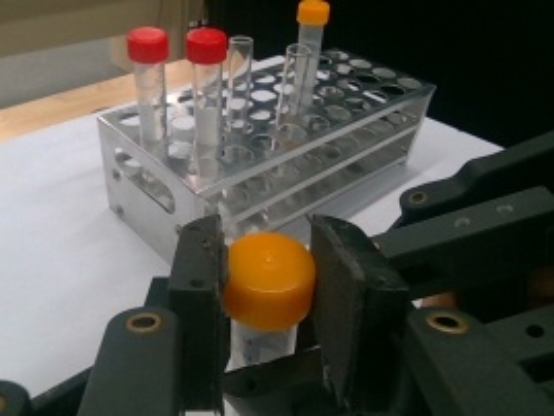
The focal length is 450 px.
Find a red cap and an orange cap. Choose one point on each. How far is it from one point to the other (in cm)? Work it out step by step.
Red cap: at (145, 38), depth ≈ 22.3 cm
Orange cap: at (270, 283), depth ≈ 10.1 cm
Offset across the image ≈ 12.3 cm
Depth offset = 22.3 − 10.1 = 12.2 cm
Distance = √(offset across the image² + depth offset²) = √(12.3² + 12.2²) = 17.3 cm
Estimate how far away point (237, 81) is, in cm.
29.6
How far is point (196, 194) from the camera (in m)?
0.232
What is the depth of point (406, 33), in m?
1.005
